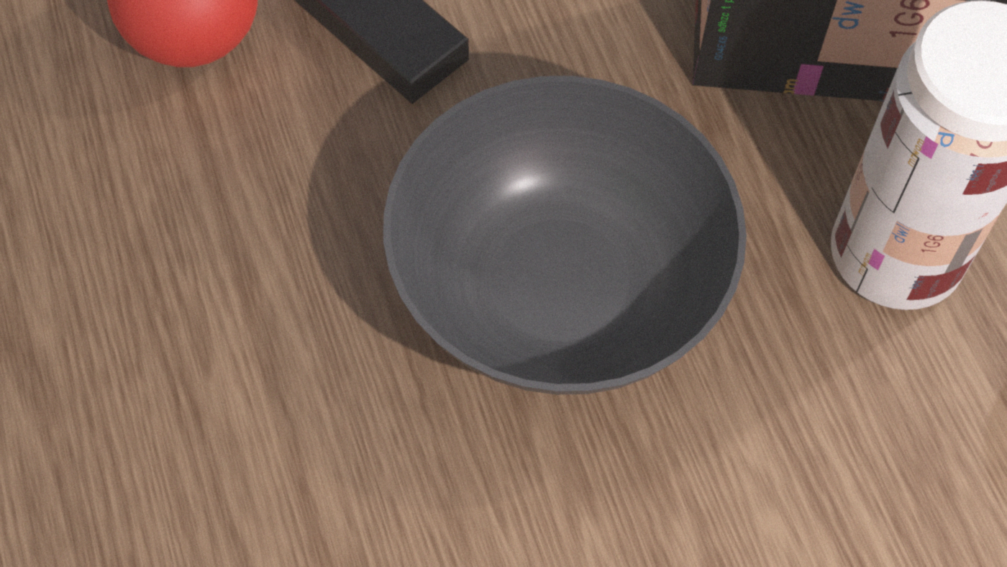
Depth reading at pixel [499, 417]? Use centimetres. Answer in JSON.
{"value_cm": 66.6}
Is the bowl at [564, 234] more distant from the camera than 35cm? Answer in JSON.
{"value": true}
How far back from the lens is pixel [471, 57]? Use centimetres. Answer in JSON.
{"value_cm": 75.2}
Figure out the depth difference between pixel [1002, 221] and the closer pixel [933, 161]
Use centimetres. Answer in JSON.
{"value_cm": 12.5}
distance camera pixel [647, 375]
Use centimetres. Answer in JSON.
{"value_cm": 62.0}
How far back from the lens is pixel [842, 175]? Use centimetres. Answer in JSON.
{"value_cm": 72.5}
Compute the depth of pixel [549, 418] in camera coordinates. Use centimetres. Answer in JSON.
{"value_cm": 66.6}
